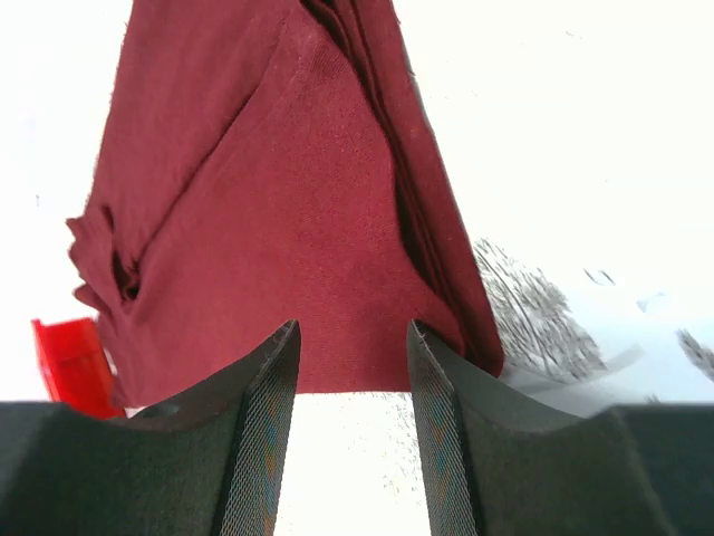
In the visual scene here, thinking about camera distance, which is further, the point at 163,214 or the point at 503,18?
the point at 163,214

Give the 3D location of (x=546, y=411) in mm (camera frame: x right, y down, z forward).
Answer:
(32, 24, 75)

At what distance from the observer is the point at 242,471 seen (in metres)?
0.076

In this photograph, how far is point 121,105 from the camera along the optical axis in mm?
316

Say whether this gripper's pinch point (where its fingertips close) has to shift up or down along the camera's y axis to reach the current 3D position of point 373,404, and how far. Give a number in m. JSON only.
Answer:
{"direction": "down", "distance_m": 0.035}

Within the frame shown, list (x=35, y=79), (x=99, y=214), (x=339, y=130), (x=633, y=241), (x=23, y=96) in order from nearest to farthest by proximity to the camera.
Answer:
(x=633, y=241) → (x=339, y=130) → (x=99, y=214) → (x=35, y=79) → (x=23, y=96)

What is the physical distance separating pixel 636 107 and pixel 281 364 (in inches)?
3.84

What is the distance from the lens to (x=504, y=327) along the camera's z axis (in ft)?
0.406

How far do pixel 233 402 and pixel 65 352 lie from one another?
2.378 feet

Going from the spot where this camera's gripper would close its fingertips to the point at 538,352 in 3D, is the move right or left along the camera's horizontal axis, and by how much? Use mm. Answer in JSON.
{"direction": "right", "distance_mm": 50}

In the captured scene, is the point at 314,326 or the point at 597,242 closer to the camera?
the point at 597,242

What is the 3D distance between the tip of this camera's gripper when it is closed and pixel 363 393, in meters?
0.047

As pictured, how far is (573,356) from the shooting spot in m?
0.111

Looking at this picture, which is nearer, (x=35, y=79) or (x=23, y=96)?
(x=35, y=79)

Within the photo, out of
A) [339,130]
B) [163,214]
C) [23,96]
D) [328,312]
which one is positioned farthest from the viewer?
[23,96]

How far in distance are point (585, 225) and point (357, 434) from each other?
0.135 m

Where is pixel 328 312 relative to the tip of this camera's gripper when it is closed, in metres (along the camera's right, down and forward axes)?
(-0.011, -0.003, 0.035)

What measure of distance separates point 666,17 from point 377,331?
0.393 ft

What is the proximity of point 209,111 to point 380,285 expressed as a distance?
13.3 centimetres

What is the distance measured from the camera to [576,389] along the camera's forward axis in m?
0.112

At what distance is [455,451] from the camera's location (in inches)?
3.00

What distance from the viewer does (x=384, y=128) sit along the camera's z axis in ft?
0.454

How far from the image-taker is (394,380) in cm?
16.5

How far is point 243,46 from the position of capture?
0.182 meters

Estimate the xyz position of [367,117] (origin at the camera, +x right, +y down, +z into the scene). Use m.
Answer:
(0.003, -0.050, 0.141)

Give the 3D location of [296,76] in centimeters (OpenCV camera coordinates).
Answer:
(-2.3, -7.3, 16.2)
